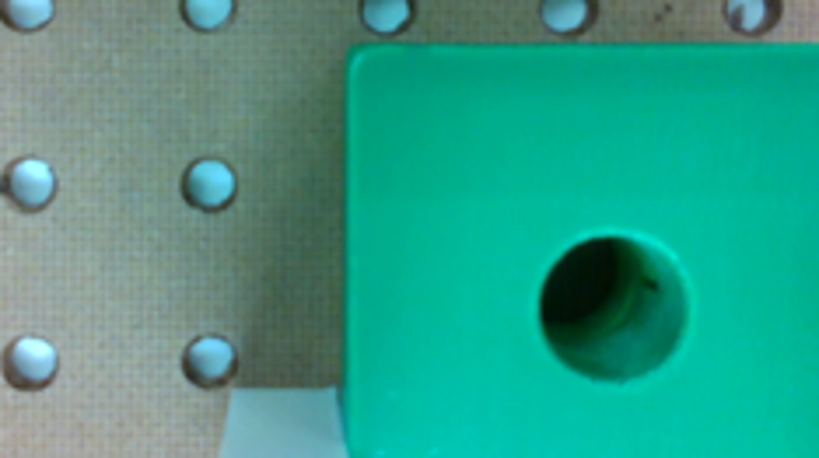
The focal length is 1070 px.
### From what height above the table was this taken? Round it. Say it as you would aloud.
Six inches.

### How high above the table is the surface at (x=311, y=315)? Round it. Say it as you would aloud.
Zero inches.

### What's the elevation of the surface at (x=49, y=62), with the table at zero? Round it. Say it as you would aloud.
Zero inches.

